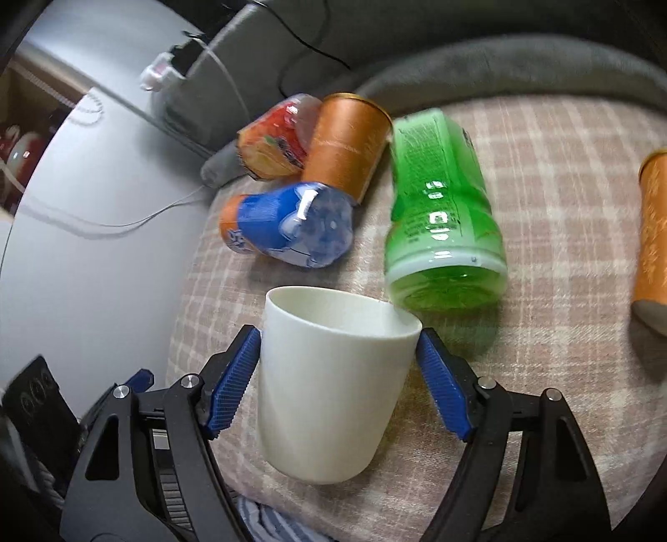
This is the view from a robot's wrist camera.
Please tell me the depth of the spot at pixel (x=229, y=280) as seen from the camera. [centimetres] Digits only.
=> 30.2
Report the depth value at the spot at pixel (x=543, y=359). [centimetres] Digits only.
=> 9.8
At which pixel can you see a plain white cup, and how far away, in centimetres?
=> (x=329, y=392), 8.5cm
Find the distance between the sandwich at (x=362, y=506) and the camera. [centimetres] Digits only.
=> Not in this picture
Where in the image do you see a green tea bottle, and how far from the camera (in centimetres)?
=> (x=442, y=213), 10.5cm
